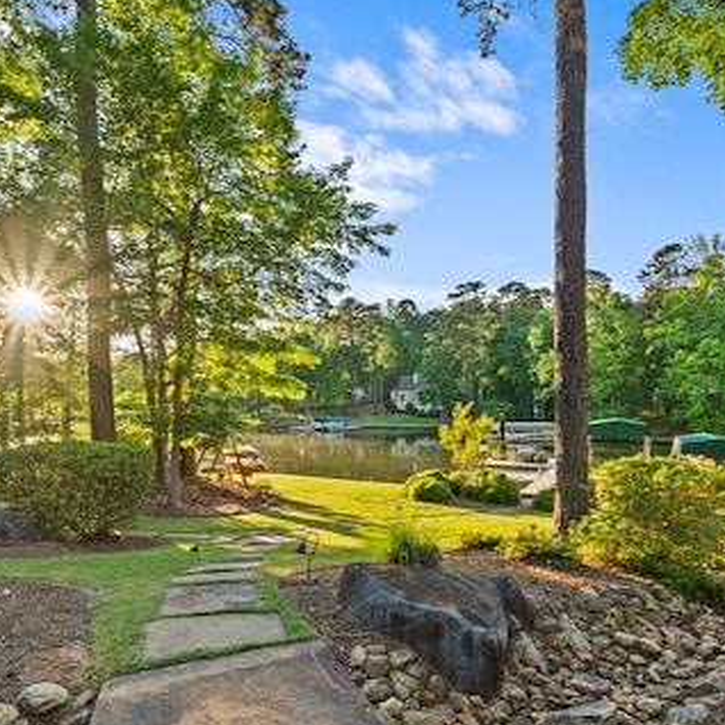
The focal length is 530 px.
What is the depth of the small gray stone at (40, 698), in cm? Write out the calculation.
Opposite edges: (17, 704), (69, 691)
True span ~ 21.7 cm
Span in the image = sqrt((69 - 17)**2 + (704 - 691)**2) = 54 px
Depth = focal length * true span / span in the image = 530 * 21.7 / 54 = 213.0 cm
